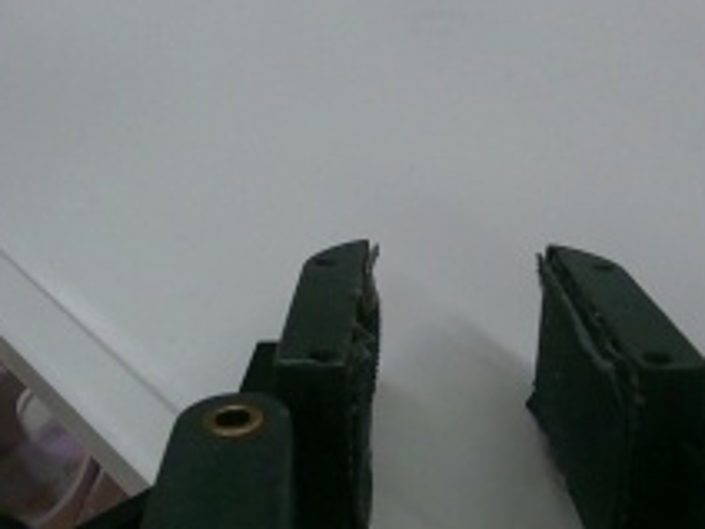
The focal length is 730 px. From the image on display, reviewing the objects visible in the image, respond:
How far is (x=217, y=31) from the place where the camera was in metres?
0.183

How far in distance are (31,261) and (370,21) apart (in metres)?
0.104

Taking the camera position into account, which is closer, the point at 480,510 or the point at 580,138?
the point at 480,510

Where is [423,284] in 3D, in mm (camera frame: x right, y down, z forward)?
(12, 3, 121)

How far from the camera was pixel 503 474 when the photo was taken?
94 mm

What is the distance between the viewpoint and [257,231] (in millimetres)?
131

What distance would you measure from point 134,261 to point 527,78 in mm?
97

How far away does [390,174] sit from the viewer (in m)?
0.142

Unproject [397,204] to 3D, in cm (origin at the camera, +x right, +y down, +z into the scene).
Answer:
(0.9, -1.1, 13.6)

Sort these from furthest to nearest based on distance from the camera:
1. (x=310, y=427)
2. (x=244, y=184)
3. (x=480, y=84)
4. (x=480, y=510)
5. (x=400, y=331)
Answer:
(x=480, y=84) → (x=244, y=184) → (x=400, y=331) → (x=480, y=510) → (x=310, y=427)

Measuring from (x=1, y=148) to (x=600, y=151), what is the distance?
0.401ft

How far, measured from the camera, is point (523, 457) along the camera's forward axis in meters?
0.092

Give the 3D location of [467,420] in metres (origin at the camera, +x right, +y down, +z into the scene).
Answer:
(0.016, 0.022, 0.099)

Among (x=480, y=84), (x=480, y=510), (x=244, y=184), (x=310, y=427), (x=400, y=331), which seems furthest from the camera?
(x=480, y=84)

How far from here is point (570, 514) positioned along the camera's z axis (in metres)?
0.079

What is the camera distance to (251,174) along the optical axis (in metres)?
0.143

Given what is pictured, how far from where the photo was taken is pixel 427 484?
0.096 meters

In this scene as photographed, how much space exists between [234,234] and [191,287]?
0.014 m

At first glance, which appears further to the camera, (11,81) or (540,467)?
(11,81)

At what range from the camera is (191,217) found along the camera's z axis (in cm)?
13.5

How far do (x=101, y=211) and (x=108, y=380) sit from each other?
41mm

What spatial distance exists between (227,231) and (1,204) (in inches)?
1.73

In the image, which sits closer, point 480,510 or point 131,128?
point 480,510
